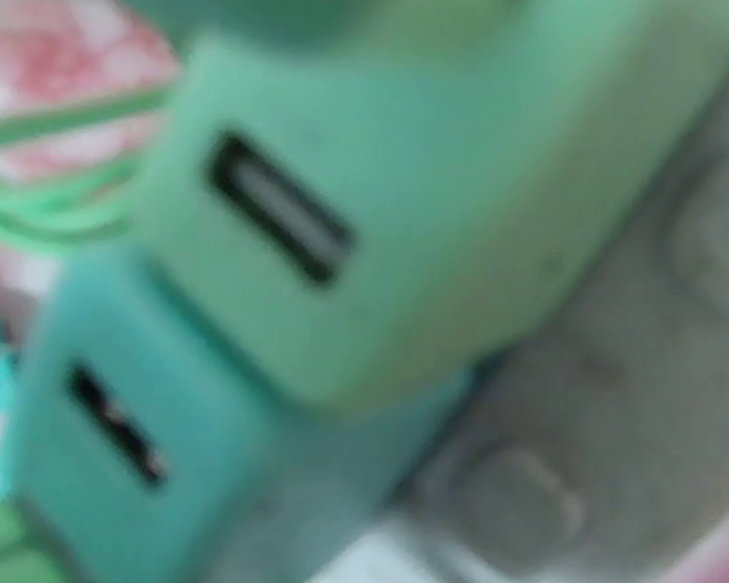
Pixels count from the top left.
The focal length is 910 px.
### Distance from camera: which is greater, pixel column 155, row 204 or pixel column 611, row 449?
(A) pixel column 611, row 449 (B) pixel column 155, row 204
A

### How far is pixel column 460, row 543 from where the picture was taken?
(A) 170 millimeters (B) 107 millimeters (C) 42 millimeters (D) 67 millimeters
B

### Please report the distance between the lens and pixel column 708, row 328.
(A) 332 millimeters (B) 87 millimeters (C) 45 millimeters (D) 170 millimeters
B

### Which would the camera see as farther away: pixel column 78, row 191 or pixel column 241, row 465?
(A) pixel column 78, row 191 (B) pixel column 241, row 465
A

